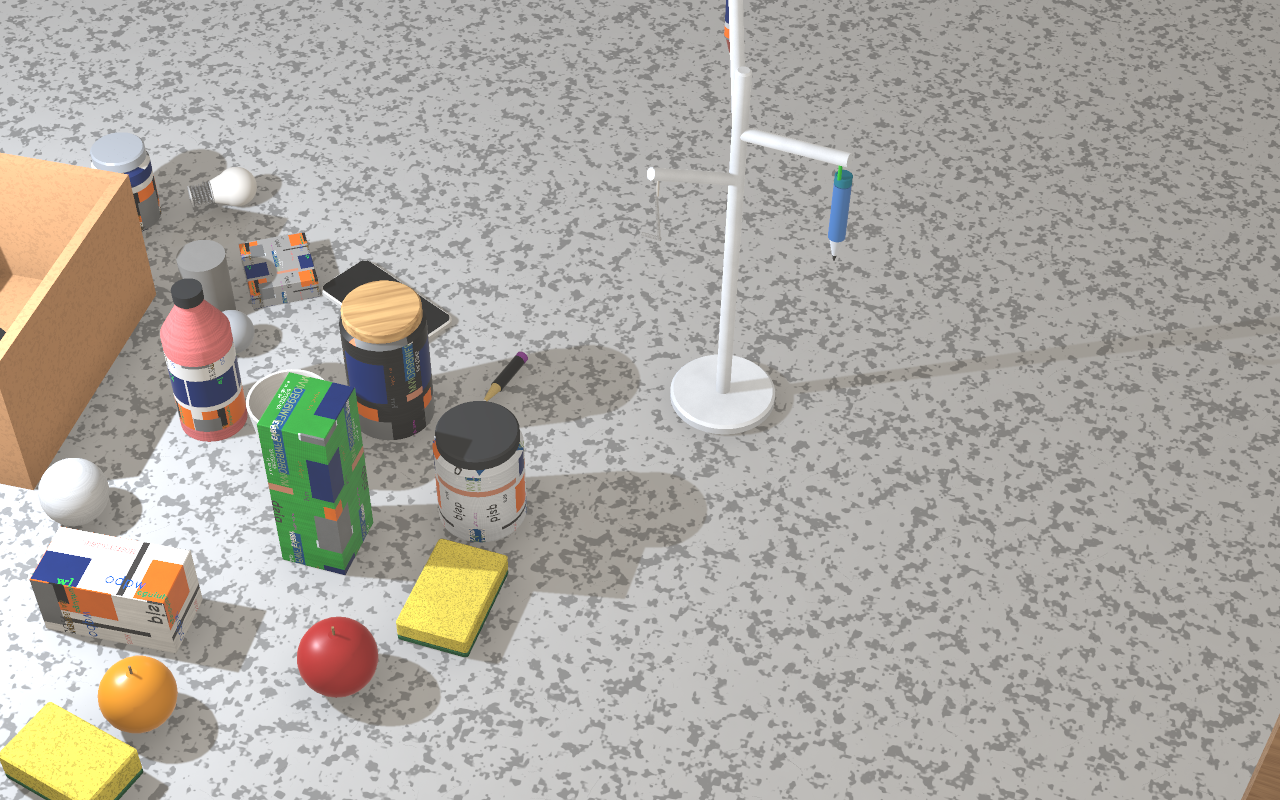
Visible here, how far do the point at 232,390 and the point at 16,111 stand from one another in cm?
64.7

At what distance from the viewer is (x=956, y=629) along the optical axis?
1.763 m

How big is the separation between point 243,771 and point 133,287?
2.015 ft

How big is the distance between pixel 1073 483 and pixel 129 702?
0.943 m

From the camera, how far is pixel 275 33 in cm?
242.5

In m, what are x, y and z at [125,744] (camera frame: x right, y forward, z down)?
(-0.447, 1.619, 0.299)

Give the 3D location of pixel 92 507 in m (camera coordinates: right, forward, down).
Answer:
(-0.530, 1.805, 0.104)

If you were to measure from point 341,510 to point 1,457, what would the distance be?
0.368m

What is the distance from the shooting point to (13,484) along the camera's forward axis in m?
1.870

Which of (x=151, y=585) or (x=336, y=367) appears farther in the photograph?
(x=336, y=367)

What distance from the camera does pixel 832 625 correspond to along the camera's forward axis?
176.4 cm

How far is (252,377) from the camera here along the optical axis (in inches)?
78.12

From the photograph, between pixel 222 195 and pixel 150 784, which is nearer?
pixel 150 784

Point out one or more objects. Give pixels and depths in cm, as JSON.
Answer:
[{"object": "bottle", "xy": [202, 365], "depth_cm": 184.1}, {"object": "jar", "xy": [388, 359], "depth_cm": 183.3}]

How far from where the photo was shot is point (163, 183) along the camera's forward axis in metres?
2.208

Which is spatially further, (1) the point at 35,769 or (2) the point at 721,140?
(2) the point at 721,140

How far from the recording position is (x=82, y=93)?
7.641ft

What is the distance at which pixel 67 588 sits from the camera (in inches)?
66.63
